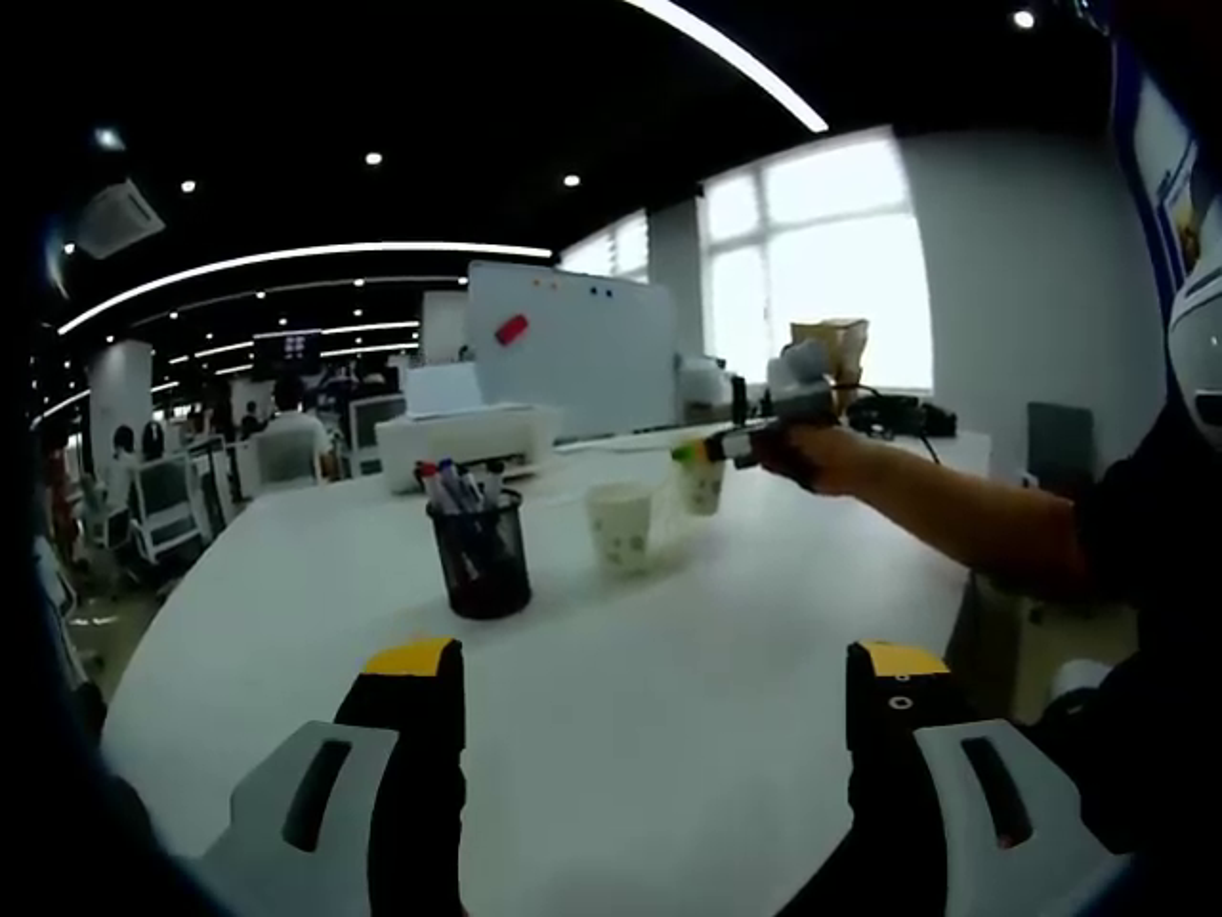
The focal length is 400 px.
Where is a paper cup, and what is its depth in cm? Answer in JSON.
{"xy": [617, 507], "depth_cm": 37.5}
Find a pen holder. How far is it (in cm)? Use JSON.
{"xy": [482, 549], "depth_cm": 30.6}
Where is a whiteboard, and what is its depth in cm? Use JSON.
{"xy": [592, 358], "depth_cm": 141.4}
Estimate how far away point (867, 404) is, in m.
1.420
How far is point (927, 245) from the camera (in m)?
1.630
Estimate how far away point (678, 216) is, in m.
3.014
